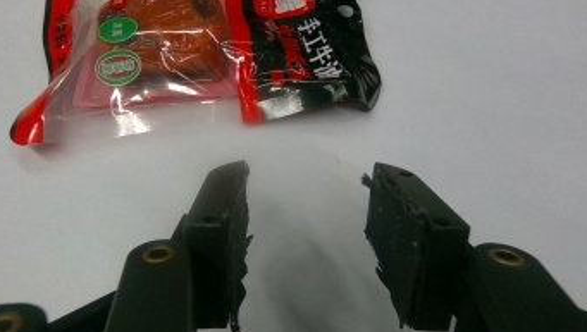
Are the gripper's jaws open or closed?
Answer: The gripper's jaws are open, with a clear gap between them.
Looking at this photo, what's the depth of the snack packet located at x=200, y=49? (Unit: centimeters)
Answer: 16.3 cm from the camera.
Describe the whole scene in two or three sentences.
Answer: Two dark gripper jaws with rough, ragged inner edges reach in from the bottom of the view over a plain white surface. Beyond them, at the top left, lies shiny plastic packaging in red and black with a clear section showing reddish-brown contents. White Chinese characters are printed on its black part.
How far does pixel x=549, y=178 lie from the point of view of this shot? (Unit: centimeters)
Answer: That's 14.9 cm.
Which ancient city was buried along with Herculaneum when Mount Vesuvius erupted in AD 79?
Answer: Pompeii
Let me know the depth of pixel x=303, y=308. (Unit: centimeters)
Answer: Maybe 11.5 cm.
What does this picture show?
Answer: It shows a dark two-jawed gripper over a white surface, with a shiny red, black and clear food packet lying in front of it.
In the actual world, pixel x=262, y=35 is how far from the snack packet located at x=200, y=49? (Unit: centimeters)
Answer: 3.0 cm or so.
